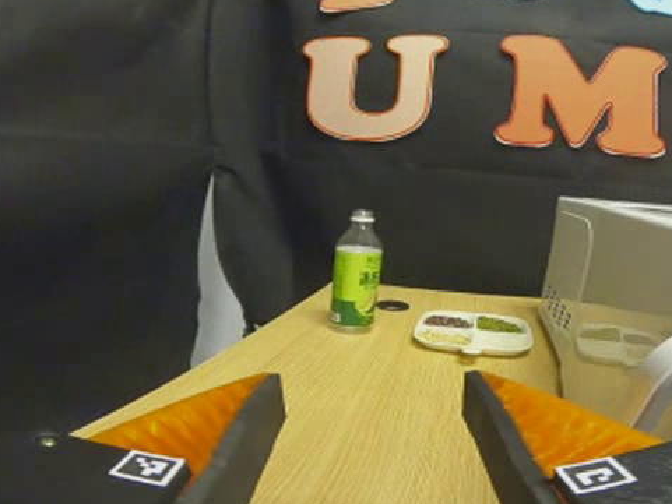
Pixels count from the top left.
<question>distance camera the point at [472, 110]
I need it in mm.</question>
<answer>854 millimeters</answer>
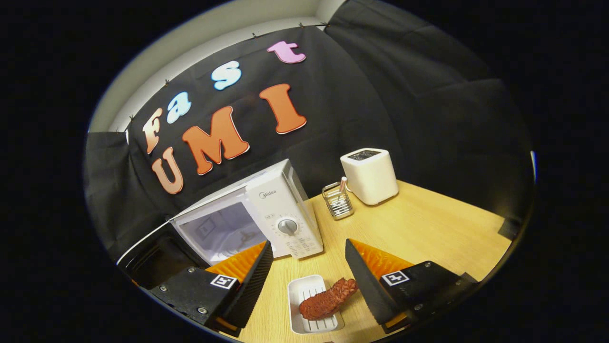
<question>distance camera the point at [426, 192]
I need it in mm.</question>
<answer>355 millimeters</answer>
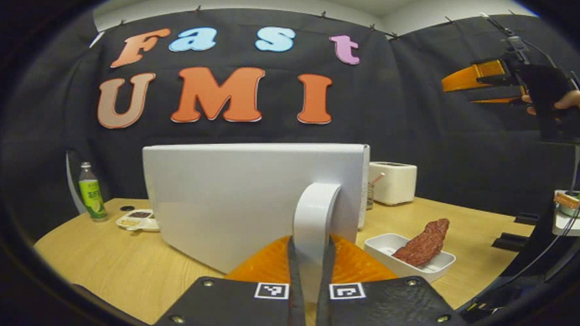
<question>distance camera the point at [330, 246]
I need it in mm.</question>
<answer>122 millimeters</answer>
